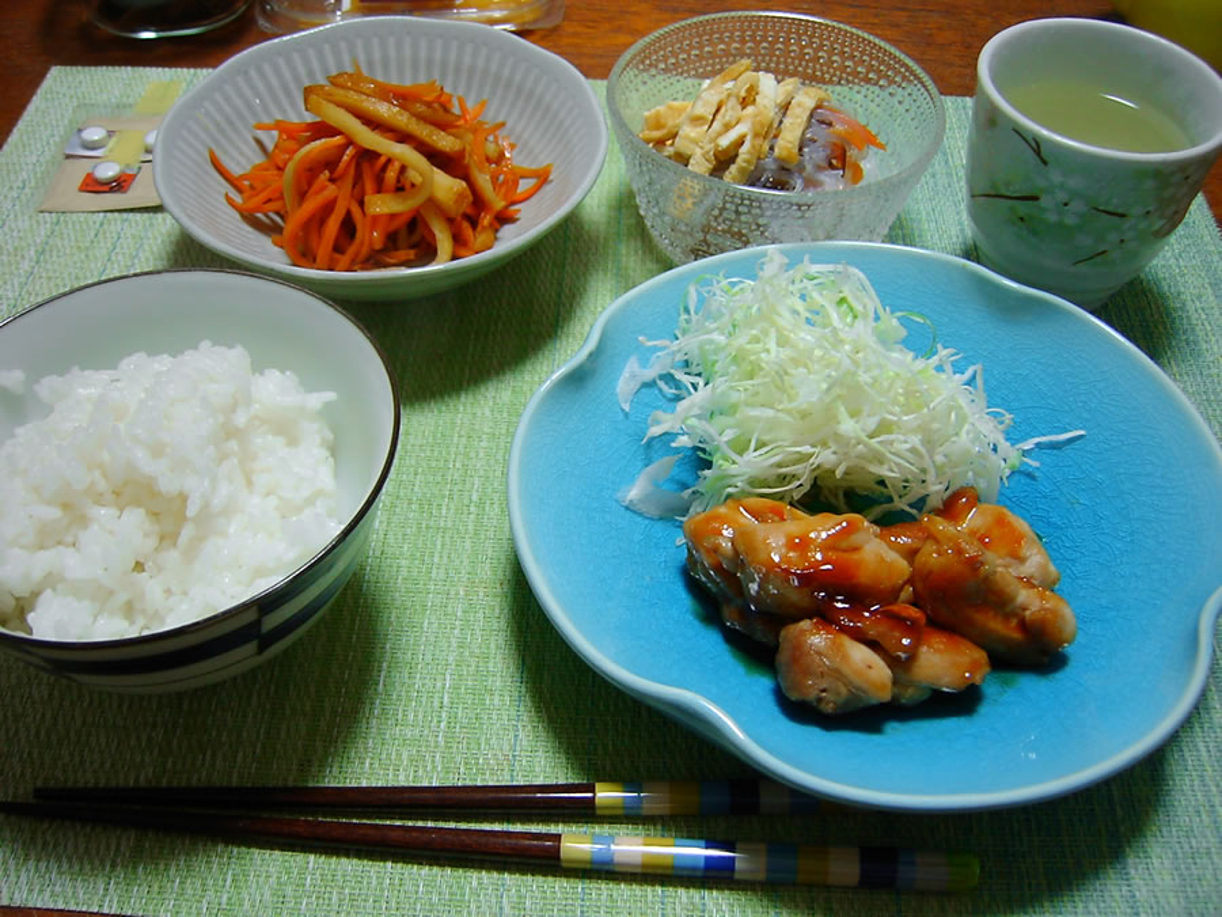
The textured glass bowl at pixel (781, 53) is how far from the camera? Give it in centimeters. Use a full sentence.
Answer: From the viewpoint of this photo, the textured glass bowl at pixel (781, 53) is 44.7cm away.
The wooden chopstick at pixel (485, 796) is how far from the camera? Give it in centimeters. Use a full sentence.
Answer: From the viewpoint of this photo, the wooden chopstick at pixel (485, 796) is 28.8cm away.
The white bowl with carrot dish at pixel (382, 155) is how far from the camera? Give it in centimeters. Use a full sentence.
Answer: From the viewpoint of this photo, the white bowl with carrot dish at pixel (382, 155) is 38.7cm away.
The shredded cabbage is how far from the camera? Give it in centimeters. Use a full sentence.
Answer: From the viewpoint of this photo, the shredded cabbage is 32.7cm away.
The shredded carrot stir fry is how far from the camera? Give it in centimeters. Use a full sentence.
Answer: From the viewpoint of this photo, the shredded carrot stir fry is 38.8cm away.
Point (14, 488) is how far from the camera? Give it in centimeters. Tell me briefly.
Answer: From the viewpoint of this photo, point (14, 488) is 28.7cm away.
